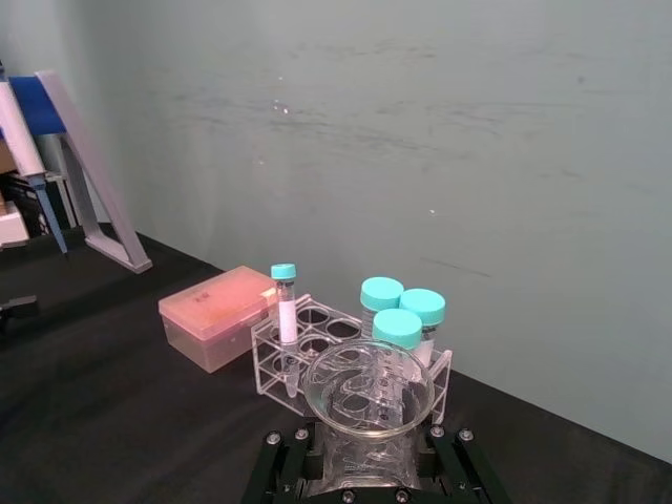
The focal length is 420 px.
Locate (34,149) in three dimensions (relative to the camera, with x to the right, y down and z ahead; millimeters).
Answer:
(-363, -125, 494)

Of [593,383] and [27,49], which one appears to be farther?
[27,49]

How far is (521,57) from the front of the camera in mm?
528

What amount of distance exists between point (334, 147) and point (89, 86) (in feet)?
3.035

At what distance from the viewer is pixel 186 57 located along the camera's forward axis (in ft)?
3.022

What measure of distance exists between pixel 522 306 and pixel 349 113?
0.426 meters

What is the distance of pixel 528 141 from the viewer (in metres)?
0.558

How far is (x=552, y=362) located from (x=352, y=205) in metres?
0.428

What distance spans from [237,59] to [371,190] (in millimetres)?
391

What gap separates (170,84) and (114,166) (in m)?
0.464

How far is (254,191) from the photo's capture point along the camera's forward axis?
0.939 meters

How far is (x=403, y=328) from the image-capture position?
0.280 meters

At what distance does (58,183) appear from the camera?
60.45 inches

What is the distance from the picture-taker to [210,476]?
318mm

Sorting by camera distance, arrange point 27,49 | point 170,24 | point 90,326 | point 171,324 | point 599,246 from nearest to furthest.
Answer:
point 171,324, point 90,326, point 599,246, point 170,24, point 27,49

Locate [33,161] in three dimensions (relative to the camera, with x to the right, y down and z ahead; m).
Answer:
(-0.362, -0.110, 0.491)

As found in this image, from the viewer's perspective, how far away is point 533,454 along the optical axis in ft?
1.081

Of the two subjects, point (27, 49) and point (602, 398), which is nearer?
point (602, 398)

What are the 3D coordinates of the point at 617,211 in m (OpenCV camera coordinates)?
(0.361, -0.053, 0.523)

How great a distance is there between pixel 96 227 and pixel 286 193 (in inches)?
14.25

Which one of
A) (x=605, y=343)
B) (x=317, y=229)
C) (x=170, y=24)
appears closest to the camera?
(x=605, y=343)

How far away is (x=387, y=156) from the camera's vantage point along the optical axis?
698 millimetres
